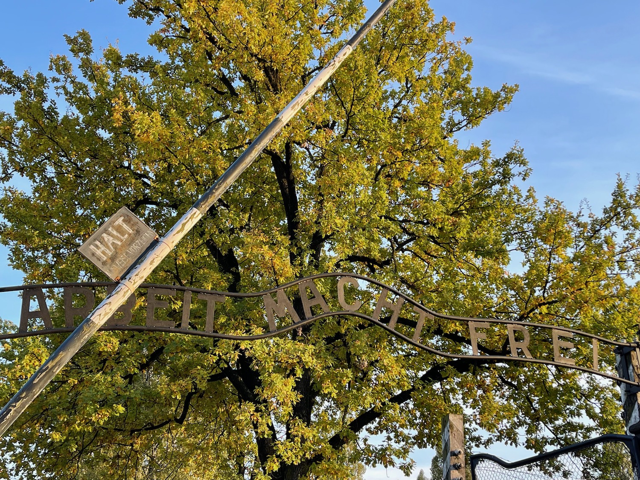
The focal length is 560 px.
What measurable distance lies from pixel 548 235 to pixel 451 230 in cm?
218

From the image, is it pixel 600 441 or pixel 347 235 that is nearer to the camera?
pixel 600 441

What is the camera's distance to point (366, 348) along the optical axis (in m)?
11.2

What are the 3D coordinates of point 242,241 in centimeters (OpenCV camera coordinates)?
(-165, 4, 1203)

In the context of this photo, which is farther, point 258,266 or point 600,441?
point 258,266

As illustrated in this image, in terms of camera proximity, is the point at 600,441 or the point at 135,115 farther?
the point at 135,115

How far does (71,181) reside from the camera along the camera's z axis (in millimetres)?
12680

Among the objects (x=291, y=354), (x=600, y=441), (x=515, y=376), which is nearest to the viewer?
(x=600, y=441)

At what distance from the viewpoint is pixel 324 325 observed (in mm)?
11977

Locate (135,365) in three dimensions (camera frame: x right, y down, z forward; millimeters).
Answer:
(-3651, 2476, 11055)

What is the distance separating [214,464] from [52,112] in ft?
31.8

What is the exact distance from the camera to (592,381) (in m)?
13.3

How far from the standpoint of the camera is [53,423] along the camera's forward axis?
11.0 metres

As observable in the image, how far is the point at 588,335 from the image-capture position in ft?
25.4

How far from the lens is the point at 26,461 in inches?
492

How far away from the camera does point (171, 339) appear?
11.2 meters

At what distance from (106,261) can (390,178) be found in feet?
30.1

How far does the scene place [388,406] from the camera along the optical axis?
38.6 feet

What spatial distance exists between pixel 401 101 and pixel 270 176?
419 cm

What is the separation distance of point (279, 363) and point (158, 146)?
16.0 ft

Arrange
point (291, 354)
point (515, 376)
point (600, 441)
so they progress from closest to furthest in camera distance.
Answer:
point (600, 441)
point (291, 354)
point (515, 376)

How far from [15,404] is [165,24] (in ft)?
34.7

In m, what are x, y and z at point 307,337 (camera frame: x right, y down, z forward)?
(-0.25, 2.01, 11.57)
